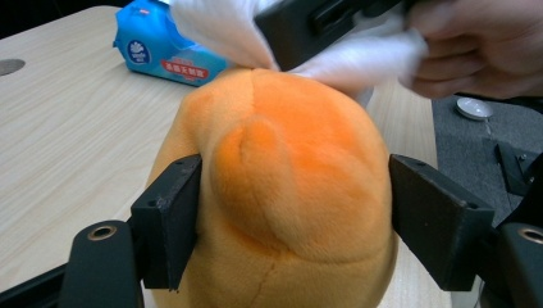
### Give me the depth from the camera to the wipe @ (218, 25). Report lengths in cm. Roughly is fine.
10 cm.

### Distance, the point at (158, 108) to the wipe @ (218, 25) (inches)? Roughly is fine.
9 in.

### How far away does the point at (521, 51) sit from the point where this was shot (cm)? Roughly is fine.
14 cm.

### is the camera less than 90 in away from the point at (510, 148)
Yep.

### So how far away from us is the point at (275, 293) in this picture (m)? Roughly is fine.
0.08 m.

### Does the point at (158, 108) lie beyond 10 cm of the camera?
Yep.

